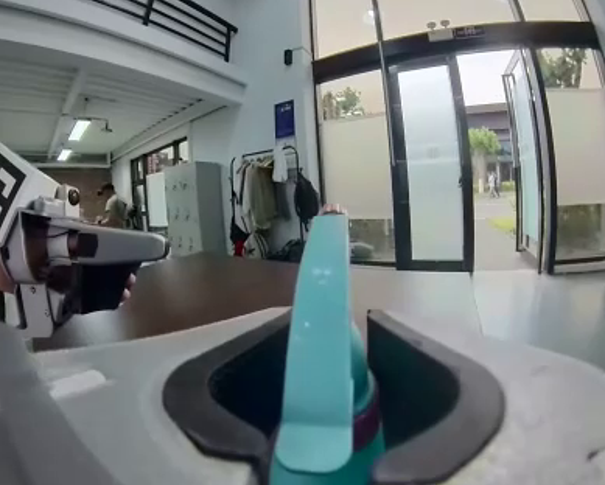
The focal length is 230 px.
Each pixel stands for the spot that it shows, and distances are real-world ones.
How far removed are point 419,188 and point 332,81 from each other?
1.695 metres

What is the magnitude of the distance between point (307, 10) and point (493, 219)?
11.852 ft

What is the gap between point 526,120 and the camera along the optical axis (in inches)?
62.85

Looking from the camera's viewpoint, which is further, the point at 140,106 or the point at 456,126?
the point at 140,106

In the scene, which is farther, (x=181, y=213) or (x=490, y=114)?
(x=181, y=213)

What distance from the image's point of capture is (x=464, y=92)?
175.5 cm

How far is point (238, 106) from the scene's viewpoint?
2.895 metres

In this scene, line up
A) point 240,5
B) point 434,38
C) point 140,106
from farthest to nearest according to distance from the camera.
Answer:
point 140,106 > point 240,5 > point 434,38

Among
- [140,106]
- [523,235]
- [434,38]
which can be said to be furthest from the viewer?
[140,106]

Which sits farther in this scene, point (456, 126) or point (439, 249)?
point (439, 249)

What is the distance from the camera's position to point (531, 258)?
78.42 inches

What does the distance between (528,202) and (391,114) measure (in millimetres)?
1899

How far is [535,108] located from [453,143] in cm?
94.2

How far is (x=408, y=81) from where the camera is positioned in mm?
1999

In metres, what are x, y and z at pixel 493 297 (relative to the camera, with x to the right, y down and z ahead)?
(1.591, 0.544, 1.650)

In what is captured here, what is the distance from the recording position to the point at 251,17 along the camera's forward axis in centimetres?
248.8

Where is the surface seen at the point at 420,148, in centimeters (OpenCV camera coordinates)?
(123.3, -96.3, 213.9)

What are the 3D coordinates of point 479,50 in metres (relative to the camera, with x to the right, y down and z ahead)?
(1.776, -1.906, 1.482)

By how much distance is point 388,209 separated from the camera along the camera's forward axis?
8.233ft

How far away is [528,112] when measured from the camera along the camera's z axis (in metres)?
1.530

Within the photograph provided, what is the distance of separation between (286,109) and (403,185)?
1.623 meters

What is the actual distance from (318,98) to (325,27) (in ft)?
3.437

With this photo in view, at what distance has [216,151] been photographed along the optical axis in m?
3.288
